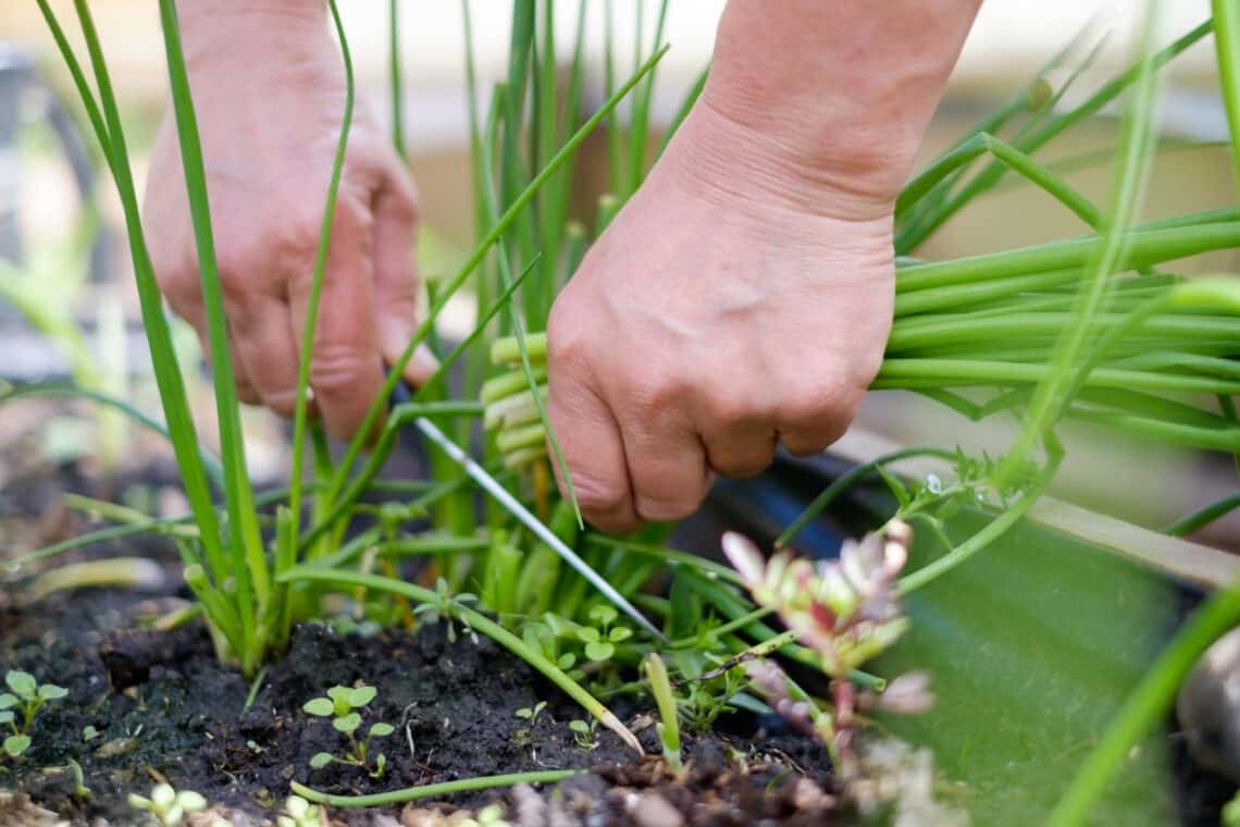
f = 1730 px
From the knife near (530,519), how far is the point at (517,420)? 3.1 cm
From the point at (682,389), how far is the point at (856,211)? 5.9 cm
How far away from the viewer does the knife near (530,519) sit? 45.9 cm
